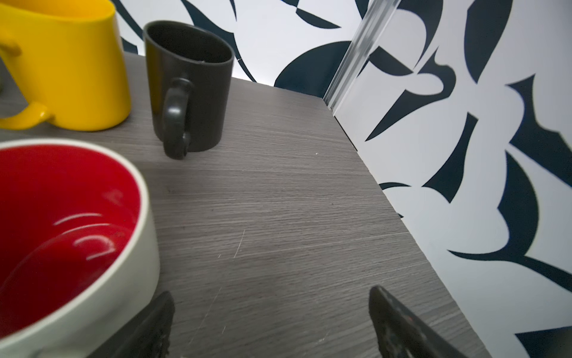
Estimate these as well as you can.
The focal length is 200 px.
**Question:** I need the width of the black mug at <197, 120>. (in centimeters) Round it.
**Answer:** 8 cm

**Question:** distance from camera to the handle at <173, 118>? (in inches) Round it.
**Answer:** 6 in

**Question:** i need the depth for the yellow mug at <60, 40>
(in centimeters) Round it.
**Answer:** 14 cm

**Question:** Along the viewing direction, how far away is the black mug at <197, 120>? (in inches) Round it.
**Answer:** 8 in

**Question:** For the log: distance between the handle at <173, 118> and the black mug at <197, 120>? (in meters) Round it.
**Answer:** 0.05 m

